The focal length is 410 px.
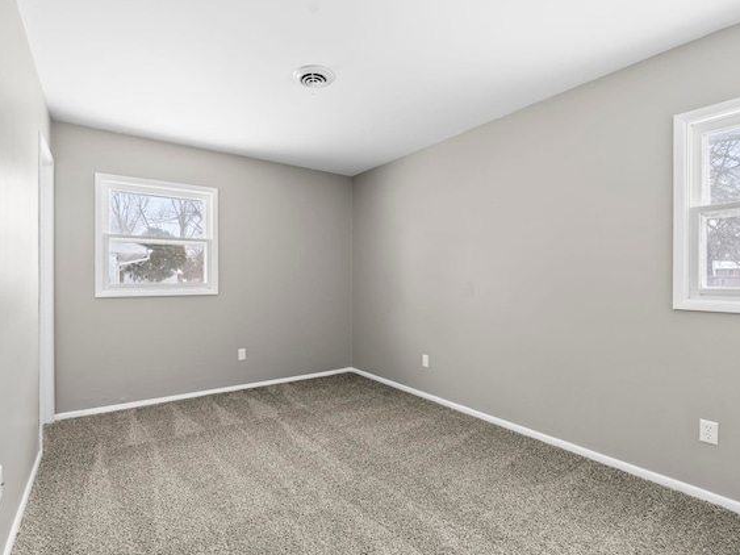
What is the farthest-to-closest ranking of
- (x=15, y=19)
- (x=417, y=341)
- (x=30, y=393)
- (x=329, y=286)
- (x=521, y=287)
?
(x=329, y=286)
(x=417, y=341)
(x=521, y=287)
(x=30, y=393)
(x=15, y=19)

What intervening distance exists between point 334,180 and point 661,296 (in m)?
3.45

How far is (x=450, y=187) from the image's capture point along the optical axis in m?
3.71

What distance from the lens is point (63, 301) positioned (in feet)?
10.5

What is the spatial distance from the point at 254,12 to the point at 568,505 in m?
2.91

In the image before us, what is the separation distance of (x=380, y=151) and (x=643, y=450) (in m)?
3.15

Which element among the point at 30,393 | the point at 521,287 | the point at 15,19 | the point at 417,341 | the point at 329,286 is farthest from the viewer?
the point at 329,286

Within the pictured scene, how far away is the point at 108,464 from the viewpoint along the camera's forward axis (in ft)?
8.08

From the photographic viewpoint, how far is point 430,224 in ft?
12.8

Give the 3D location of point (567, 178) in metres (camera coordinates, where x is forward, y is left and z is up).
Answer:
(2.81, -1.32, 0.67)

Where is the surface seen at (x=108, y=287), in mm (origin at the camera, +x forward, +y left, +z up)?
(3442, 2260, -84)

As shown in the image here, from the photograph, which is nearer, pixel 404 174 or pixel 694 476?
pixel 694 476

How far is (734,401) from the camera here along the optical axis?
83.9 inches

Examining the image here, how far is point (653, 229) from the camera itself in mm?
2400

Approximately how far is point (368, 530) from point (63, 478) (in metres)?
1.80

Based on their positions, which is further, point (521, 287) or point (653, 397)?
point (521, 287)

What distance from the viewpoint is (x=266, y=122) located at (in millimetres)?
3282

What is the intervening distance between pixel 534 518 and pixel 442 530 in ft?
1.56

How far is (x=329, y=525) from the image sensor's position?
1.94 meters

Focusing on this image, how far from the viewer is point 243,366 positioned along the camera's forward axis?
416 cm

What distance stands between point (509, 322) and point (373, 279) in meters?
1.79

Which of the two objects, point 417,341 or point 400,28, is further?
point 417,341

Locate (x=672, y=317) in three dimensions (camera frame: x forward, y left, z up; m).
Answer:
(2.34, -1.67, -0.22)
